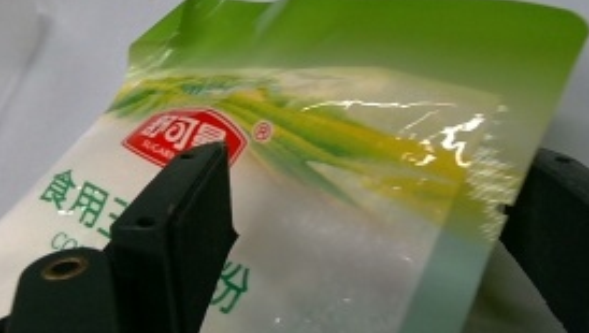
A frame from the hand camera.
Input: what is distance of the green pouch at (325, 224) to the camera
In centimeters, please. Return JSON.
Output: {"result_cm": 10.0}
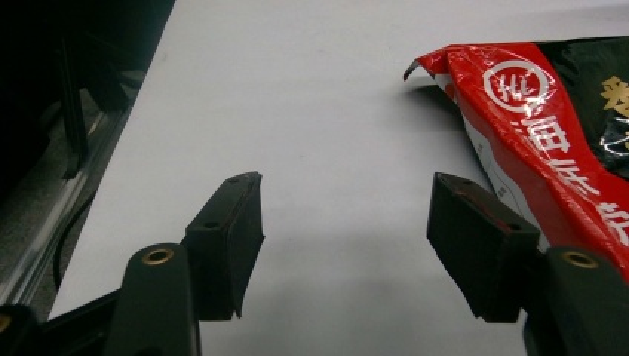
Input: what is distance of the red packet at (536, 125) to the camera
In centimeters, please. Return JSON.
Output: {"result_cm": 12.5}
